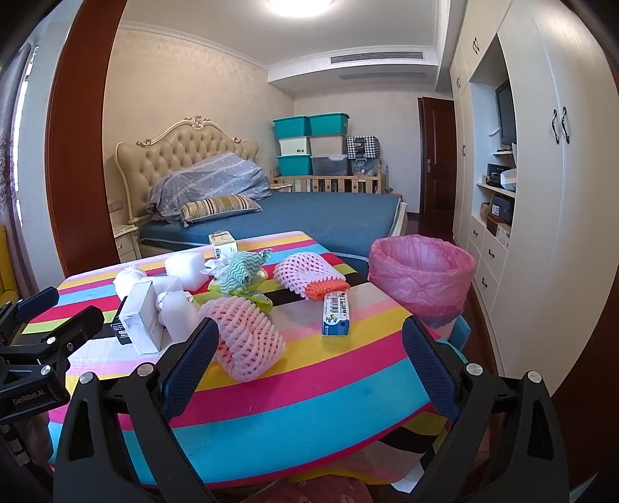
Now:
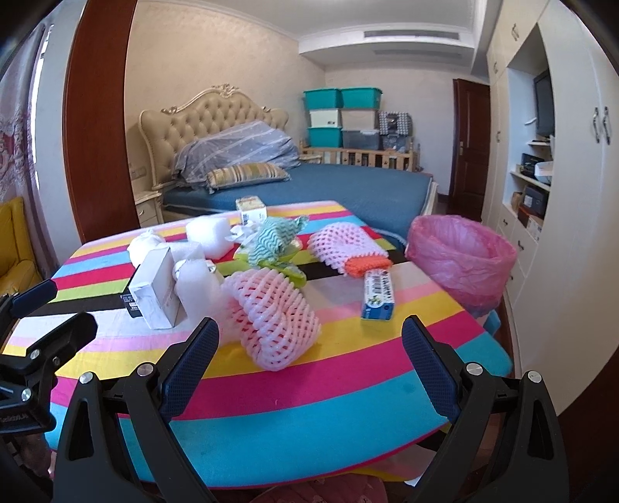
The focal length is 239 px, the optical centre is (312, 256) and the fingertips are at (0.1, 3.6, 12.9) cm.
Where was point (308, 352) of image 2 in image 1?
[276, 366]
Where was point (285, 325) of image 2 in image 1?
[252, 341]
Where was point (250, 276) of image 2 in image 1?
[221, 303]
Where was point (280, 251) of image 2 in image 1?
[247, 281]
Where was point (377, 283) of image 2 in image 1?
[334, 304]
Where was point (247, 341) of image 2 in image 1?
[223, 358]
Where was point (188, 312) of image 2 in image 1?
[172, 337]
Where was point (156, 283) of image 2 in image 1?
[143, 313]
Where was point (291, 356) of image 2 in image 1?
[259, 367]
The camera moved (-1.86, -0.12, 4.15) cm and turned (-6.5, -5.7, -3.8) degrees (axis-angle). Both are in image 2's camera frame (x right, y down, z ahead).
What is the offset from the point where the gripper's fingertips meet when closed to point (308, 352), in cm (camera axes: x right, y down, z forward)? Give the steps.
Match in image 1: (276, 366)
Lens distortion: too large to triangulate
Depth ≈ 22.0 cm
Right of the camera ≈ -0.3 cm
Down from the camera ≈ 9.4 cm
Offset = (right, down, depth) − fingertips = (-0.3, 9.4, 22.0) − (0.1, 3.6, 12.9) = (-0.4, 5.8, 9.1) cm
Between the fingers? no
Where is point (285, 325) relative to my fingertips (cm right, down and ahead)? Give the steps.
Match in image 1: (252, 341)
Lens distortion: too large to triangulate
Depth ≈ 18.3 cm
Right of the camera ≈ -2.1 cm
Down from the camera ≈ 5.5 cm
Offset = (right, down, depth) − fingertips = (-2.1, 5.5, 18.3) − (0.1, 3.6, 12.9) = (-2.2, 1.9, 5.4) cm
Between the fingers? no
